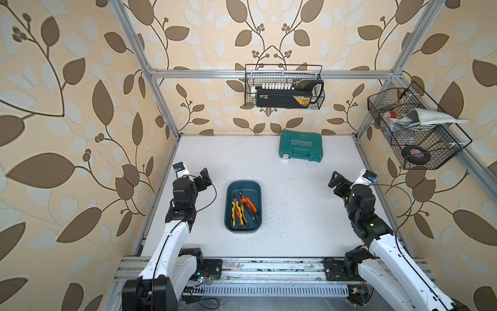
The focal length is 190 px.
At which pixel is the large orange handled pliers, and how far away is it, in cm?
(248, 203), 91.5 cm
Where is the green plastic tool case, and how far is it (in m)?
(293, 144), 1.122 m
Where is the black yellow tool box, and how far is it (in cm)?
(300, 97), 85.3 cm
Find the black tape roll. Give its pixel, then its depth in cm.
(416, 155), 73.4 cm
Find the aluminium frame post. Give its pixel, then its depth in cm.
(432, 7), 72.2 cm
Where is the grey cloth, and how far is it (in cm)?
(416, 117), 65.0 cm
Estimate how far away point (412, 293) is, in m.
0.45
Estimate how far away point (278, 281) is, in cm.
73.0
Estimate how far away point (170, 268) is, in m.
0.45
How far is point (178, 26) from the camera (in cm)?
81.0
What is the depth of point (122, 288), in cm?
39.9
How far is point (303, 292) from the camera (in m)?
0.71
